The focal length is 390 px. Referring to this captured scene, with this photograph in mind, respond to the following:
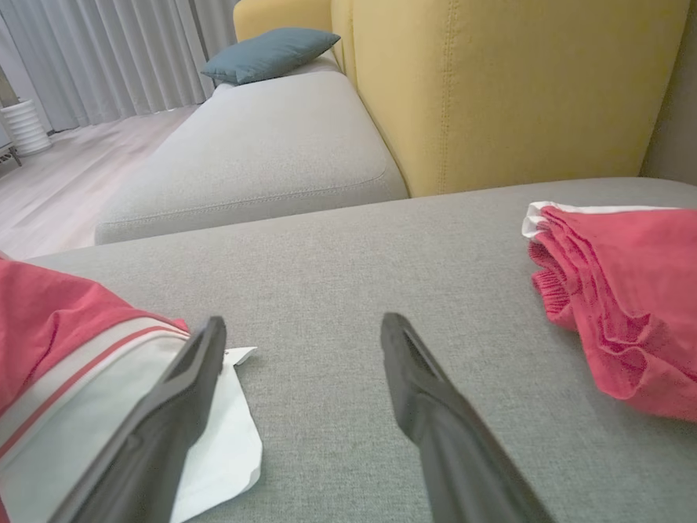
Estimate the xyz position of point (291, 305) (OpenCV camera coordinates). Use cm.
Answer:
(-4.5, 3.5, 30.1)

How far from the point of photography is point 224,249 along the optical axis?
400mm

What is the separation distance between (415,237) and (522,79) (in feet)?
0.921

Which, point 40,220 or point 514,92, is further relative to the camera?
point 40,220

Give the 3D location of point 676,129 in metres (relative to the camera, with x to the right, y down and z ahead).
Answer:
(0.423, -0.169, 0.555)

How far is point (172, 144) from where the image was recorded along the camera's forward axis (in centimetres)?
88.3

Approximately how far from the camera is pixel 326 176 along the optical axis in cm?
64.8

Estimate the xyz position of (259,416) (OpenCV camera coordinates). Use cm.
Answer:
(-5.3, 9.4, 22.1)

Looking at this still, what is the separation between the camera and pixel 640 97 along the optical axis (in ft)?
1.778

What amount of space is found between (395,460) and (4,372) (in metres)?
0.196

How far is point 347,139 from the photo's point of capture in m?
0.764

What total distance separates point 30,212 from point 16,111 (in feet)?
5.209

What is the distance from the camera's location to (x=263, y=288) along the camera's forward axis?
12.73 inches

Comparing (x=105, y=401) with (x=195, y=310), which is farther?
(x=195, y=310)

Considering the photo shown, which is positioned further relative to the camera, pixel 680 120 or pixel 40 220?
pixel 40 220

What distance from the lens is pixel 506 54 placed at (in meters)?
0.498

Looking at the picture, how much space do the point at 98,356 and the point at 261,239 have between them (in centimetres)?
23.6

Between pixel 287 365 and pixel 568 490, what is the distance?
163 mm

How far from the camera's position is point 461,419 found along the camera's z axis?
7.6 centimetres

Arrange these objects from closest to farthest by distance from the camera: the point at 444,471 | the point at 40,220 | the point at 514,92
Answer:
the point at 444,471 → the point at 514,92 → the point at 40,220

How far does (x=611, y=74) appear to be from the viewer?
20.43 inches

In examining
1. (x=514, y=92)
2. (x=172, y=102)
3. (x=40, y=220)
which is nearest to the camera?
(x=514, y=92)

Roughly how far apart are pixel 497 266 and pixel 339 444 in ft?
0.646
